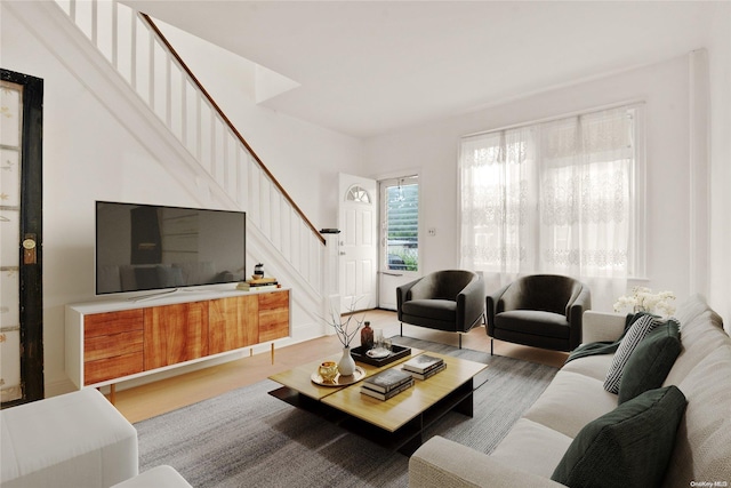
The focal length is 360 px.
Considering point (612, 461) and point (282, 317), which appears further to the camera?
point (282, 317)

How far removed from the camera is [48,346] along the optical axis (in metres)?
2.57

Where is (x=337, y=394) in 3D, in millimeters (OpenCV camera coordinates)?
(-154, 830, 1964)

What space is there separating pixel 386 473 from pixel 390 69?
3.43 meters

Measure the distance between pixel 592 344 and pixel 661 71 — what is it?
9.55 ft

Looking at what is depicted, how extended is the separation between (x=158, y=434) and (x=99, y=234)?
1.42 metres

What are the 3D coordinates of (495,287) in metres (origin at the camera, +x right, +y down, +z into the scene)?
(1.65, 0.55, 4.55)

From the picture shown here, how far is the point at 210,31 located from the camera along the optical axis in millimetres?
2990

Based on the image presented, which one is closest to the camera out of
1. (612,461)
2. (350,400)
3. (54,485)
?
(612,461)

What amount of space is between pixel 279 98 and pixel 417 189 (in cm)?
237

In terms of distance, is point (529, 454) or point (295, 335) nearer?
point (529, 454)

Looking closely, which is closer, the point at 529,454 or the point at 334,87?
the point at 529,454

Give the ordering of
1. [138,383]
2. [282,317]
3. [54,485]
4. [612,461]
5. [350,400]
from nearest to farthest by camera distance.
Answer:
[612,461]
[54,485]
[350,400]
[138,383]
[282,317]

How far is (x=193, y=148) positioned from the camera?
3826 millimetres

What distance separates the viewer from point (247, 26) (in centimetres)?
292

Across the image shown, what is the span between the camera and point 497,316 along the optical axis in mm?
3494

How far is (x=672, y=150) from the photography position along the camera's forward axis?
342cm

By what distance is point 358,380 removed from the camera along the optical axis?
83.7 inches

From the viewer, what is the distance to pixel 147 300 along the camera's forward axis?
8.89 feet

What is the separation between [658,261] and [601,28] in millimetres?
2231

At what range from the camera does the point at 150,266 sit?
2781 mm

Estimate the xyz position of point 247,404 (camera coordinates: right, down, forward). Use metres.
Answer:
(-0.84, 1.13, 2.52)

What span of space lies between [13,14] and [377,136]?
432 cm
